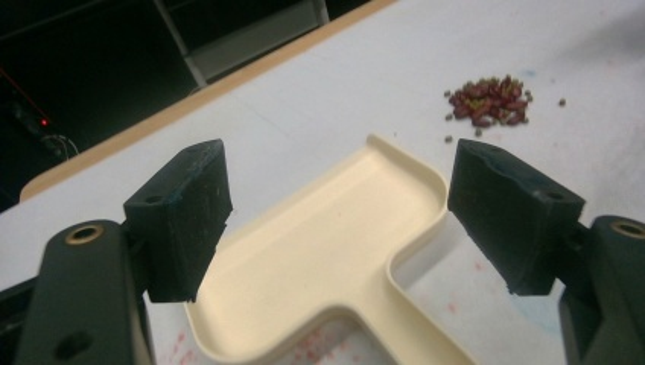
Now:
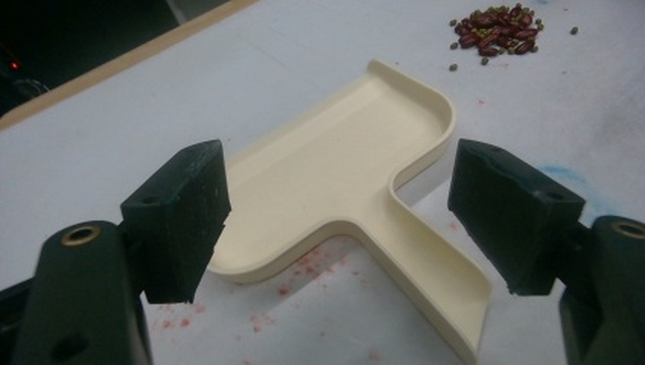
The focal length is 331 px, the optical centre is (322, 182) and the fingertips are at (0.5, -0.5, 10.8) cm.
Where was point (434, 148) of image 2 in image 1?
[432, 225]
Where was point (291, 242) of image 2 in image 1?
[291, 326]
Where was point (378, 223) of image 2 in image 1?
[375, 308]
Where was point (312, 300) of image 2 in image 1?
out of view
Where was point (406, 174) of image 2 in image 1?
[404, 255]
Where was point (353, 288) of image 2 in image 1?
out of view
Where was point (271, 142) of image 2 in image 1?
[275, 216]
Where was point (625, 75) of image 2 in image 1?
[615, 148]
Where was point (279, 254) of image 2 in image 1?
[278, 342]
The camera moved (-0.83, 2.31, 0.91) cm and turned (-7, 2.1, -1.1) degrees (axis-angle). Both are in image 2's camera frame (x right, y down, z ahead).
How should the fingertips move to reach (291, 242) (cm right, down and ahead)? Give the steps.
Match in image 1: (291, 326)
Lens distortion: small
Corrected for the turn = (291, 326) rotated by (7, -2.1, 1.1) degrees = (278, 280)
Parallax in y = 280 − 242 = 38 px
Pixels from centre = 280 − 182 = 98 px
Depth = (focal length × move down − pixels from centre × move ahead) / parallax = (331 × 2.31 − 98 × 0.91) / 38 = (764.61 − 89.18) / 38 = 675.43 / 38 = 17.8 cm
Right of the camera = (x − centre x) × depth / focal length = (291 − 322) × 17.8 / 331 = -1.7 cm
Down from the camera = (y − centre y) × depth / focal length = (242 − 182) × 17.8 / 331 = 3.2 cm
Offset = (right, down, depth) − fingertips = (-1.7, 3.2, 17.8) − (0.5, -0.5, 10.8) = (-2.2, 3.7, 7.0) cm
If I closed now, would that point be between the fingertips? no
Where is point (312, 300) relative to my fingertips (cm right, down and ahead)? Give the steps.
Match in image 1: out of view, so can't triangulate
Depth ≈ 16.2 cm
Right of the camera = (x − centre x) × depth / focal length = (312 − 322) × 16.2 / 331 = -0.5 cm
Down from the camera = (y − centre y) × depth / focal length = (300 − 182) × 16.2 / 331 = 5.8 cm
Offset = (right, down, depth) − fingertips = (-0.5, 5.8, 16.2) − (0.5, -0.5, 10.8) = (-1.0, 6.3, 5.4) cm
If I closed now, would that point be between the fingertips? no
